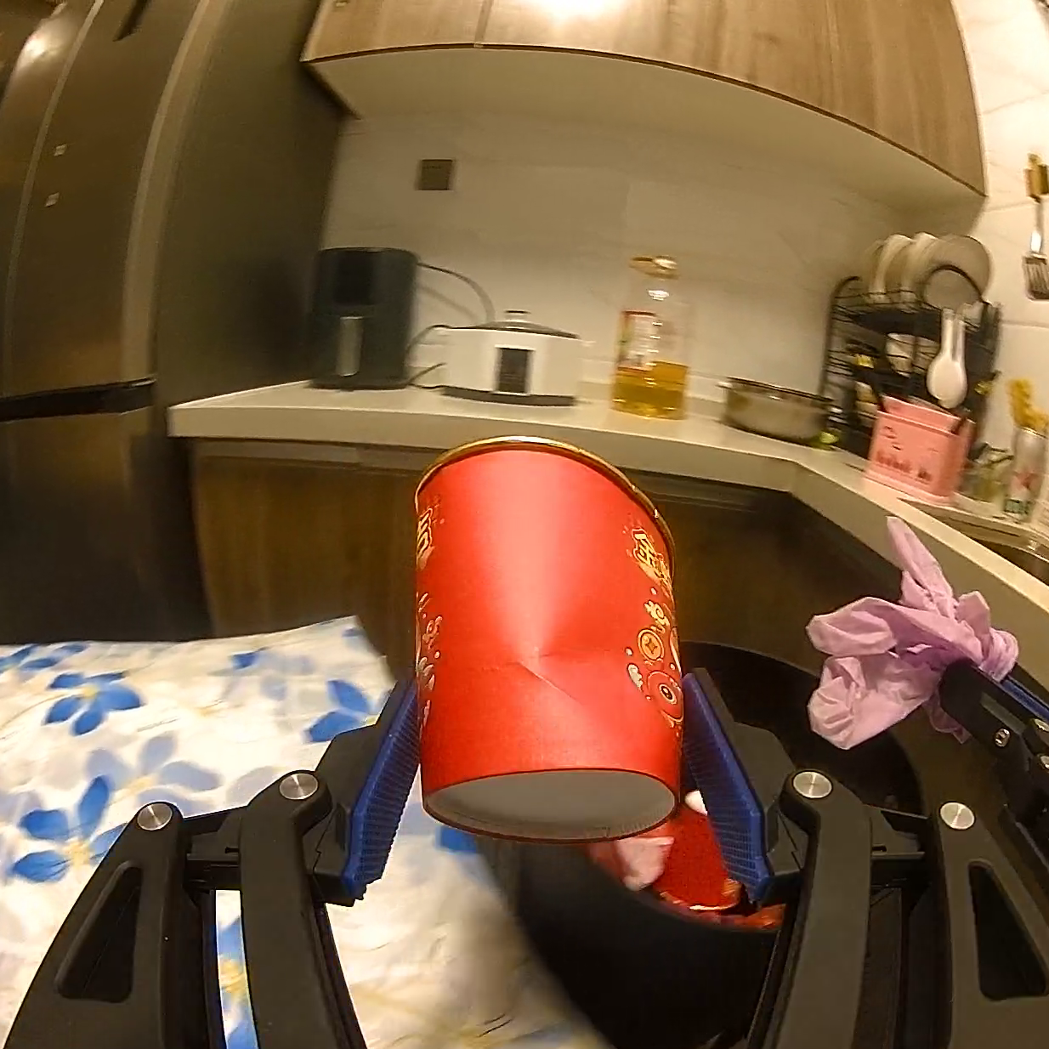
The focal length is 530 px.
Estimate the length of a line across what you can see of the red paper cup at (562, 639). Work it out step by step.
Physical size ≈ 5.6 cm
Opposite edges: (416, 640), (676, 639)
Apparent size = sqrt((676 - 416)^2 + (640 - 639)^2) = 260 px
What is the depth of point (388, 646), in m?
0.838
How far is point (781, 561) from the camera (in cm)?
77.6
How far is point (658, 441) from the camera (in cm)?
71.0
